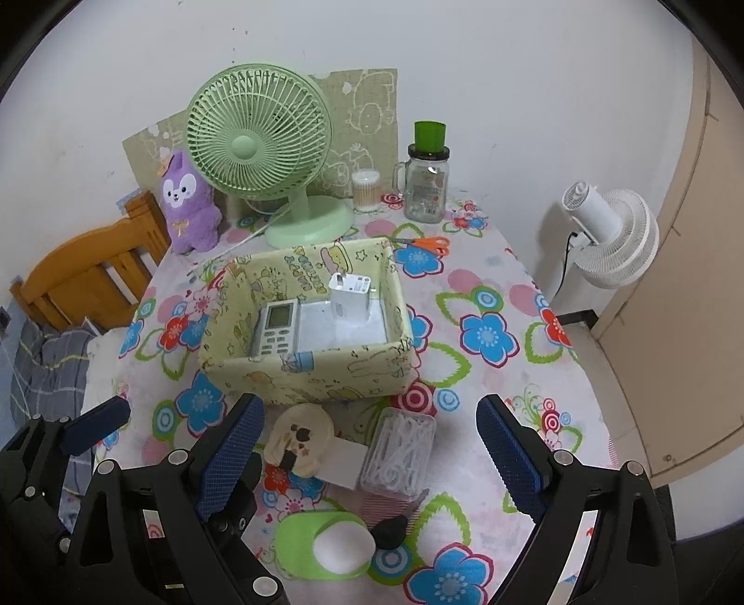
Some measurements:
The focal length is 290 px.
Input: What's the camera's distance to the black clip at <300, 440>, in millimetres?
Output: 257 millimetres.
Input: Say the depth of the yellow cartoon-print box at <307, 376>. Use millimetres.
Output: 245 millimetres.
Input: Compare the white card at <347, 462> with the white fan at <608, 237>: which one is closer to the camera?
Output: The white card.
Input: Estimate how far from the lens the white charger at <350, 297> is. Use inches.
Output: 13.0 inches.
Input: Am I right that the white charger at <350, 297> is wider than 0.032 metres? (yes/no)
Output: Yes.
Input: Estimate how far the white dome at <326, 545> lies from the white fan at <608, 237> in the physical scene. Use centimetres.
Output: 79.8 centimetres.
